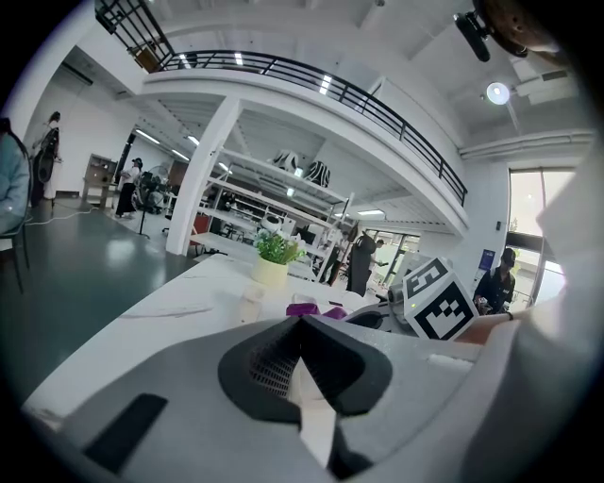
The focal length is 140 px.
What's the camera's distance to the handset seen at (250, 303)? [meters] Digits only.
0.27
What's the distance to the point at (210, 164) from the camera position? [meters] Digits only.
1.61
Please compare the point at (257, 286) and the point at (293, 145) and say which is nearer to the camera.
point at (257, 286)
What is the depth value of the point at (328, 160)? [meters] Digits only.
2.66
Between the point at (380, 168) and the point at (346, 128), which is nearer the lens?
point at (346, 128)
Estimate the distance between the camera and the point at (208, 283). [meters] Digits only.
0.33
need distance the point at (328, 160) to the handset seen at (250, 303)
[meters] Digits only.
3.07
